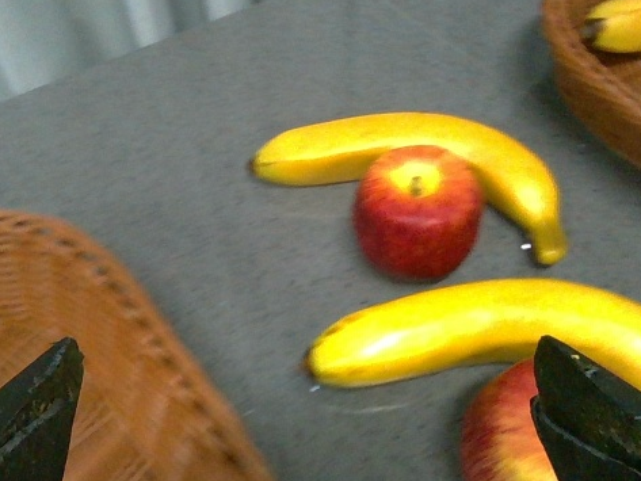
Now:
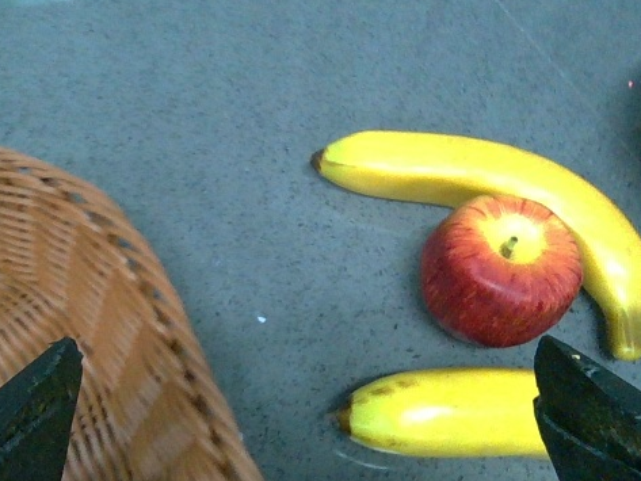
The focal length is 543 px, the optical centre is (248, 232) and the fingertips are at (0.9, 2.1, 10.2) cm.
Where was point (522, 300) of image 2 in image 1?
[431, 223]
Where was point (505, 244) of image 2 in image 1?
[411, 184]
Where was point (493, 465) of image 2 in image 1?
[451, 376]
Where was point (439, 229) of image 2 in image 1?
[358, 190]
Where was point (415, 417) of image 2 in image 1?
[366, 346]
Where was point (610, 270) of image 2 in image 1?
[521, 192]
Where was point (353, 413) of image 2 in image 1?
[313, 357]
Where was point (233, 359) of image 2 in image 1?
[211, 345]
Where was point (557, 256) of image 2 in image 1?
[454, 182]
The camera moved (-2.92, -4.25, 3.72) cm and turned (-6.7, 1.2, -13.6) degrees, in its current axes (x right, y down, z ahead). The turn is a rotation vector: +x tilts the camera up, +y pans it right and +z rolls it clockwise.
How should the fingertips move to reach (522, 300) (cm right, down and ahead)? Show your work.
Same point in image 1: (431, 223)
Lens distortion: small
Without the rotation = (431, 223) rotated by (6.7, -1.2, 13.6) degrees = (424, 202)
Parallax in x = 424 - 522 = -98 px
Pixels from centre = 424 - 248 = 176 px
Depth = (focal length × move right - pixels from centre × move ahead) / parallax = (543 × (-2.92) - 176 × 3.72) / (-98) = (-1585.56 - 654.72) / (-98) = -2240.28 / (-98) = 22.9 cm
Right of the camera = (x - centre x) × depth / focal length = (522 - 248) × 22.9 / 543 = 11.6 cm
Down from the camera = (y - centre y) × depth / focal length = (300 - 232) × 22.9 / 543 = 2.9 cm
Offset = (right, down, depth) - fingertips = (11.6, 2.9, 22.9) - (0.9, 2.1, 10.2) = (10.7, 0.8, 12.7) cm
Is that point where the fingertips would close? no
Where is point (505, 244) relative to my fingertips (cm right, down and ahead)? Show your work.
Same point in image 1: (411, 184)
Lens distortion: small
Without the rotation = (411, 184) rotated by (6.7, -1.2, 13.6) degrees = (415, 159)
Parallax in x = 415 - 505 = -90 px
Pixels from centre = 415 - 248 = 167 px
Depth = (focal length × move right - pixels from centre × move ahead) / parallax = (543 × (-2.92) - 167 × 3.72) / (-90) = (-1585.56 - 621.24) / (-90) = -2206.8 / (-90) = 24.5 cm
Right of the camera = (x - centre x) × depth / focal length = (505 - 248) × 24.5 / 543 = 11.6 cm
Down from the camera = (y - centre y) × depth / focal length = (244 - 232) × 24.5 / 543 = 0.5 cm
Offset = (right, down, depth) - fingertips = (11.6, 0.5, 24.5) - (0.9, 2.1, 10.2) = (10.7, -1.6, 14.3) cm
Is that point where the fingertips would close? no
